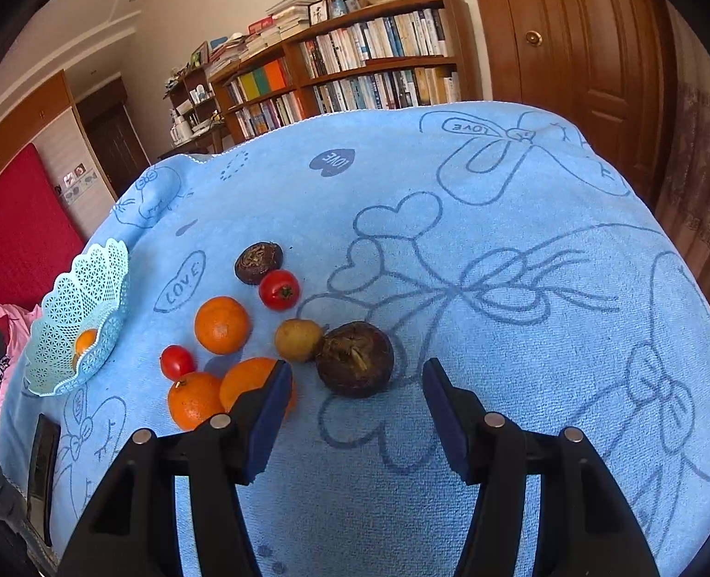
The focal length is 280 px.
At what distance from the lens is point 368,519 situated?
0.317ft

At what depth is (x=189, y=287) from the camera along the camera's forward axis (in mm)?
245

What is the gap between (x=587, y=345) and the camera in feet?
0.392

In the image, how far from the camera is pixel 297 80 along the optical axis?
1.130 metres

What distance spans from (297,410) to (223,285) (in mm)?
142

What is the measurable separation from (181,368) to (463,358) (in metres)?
0.179

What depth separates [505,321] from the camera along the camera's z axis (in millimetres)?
147

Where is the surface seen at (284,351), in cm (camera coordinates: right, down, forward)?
(-4.0, 3.6, 15.6)

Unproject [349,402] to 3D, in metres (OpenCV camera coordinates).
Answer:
(-0.003, 0.059, 0.140)

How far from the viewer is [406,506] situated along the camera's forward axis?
0.098 m

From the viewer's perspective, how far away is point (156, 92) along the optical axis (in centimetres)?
231.7

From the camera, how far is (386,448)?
0.391 feet

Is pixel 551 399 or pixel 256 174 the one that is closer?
pixel 551 399

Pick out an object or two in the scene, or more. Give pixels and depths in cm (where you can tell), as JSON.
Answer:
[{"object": "small tan fruit", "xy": [297, 340], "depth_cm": 15.3}, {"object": "blue towel", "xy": [498, 218], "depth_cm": 20.2}, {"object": "pale green lattice basket", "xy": [59, 338]}]

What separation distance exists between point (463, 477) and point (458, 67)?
112.5 centimetres

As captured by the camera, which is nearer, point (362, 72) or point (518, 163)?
point (518, 163)

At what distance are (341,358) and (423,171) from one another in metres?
0.221

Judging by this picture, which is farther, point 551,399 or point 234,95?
point 234,95
